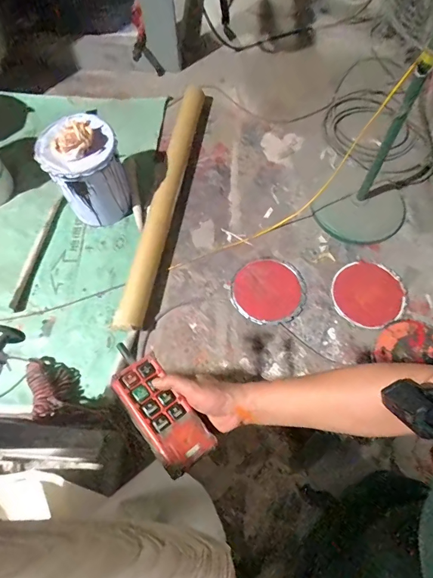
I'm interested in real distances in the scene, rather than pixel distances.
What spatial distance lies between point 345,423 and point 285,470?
3.136 ft

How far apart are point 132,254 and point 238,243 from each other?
1.569ft

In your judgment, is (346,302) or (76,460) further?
(346,302)

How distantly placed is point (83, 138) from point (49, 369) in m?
0.858

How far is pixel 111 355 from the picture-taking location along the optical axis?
1469mm

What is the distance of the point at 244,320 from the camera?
152.3 cm

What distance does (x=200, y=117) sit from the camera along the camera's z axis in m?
1.893

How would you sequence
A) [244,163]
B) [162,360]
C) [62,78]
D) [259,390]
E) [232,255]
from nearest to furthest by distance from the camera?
[259,390], [162,360], [232,255], [244,163], [62,78]

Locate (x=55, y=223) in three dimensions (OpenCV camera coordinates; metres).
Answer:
(-0.734, -0.300, 1.696)

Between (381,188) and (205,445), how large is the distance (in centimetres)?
215.9

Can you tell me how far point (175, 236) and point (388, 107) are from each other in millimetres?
1000

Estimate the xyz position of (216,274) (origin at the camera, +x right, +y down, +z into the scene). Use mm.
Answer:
(1, -60, 1605)

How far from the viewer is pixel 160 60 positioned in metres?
2.063

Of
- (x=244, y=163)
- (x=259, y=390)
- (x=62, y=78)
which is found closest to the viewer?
(x=259, y=390)

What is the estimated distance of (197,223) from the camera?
5.579 ft

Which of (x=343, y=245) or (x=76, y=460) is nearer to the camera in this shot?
(x=76, y=460)

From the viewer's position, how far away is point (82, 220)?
5.482 ft

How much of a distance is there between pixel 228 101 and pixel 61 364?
1481 mm

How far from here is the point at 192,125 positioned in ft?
5.840

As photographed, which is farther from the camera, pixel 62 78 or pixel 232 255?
pixel 62 78

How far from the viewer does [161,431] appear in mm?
489

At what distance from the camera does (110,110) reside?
6.160ft

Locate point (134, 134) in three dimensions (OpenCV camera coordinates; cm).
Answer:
(-41.9, -79.0, 190.2)
